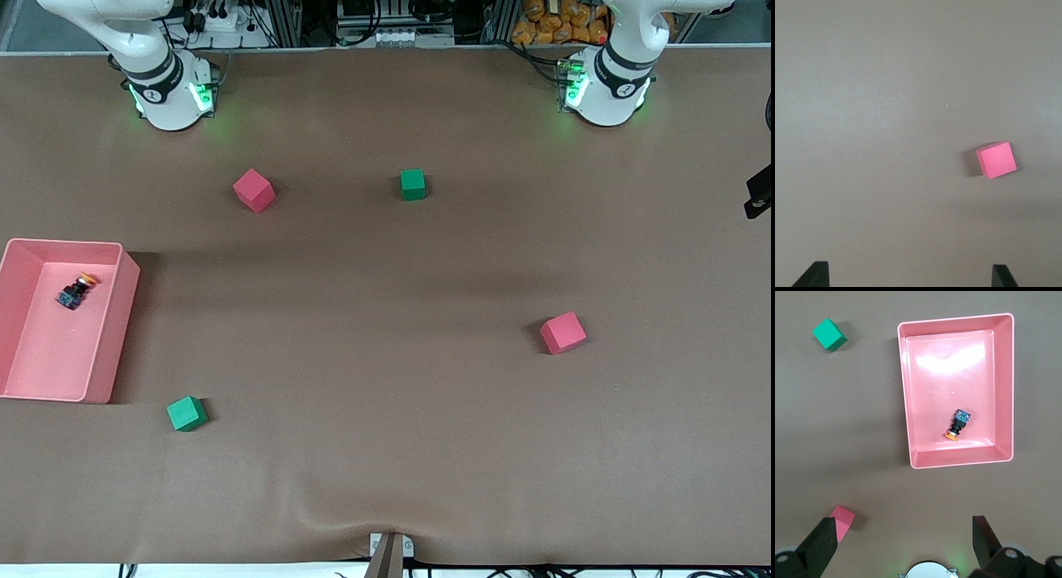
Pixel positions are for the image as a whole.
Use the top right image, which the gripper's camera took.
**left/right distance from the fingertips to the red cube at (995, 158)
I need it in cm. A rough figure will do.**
Right by 14 centimetres.

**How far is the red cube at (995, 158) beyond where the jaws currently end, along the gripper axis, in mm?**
397 millimetres.

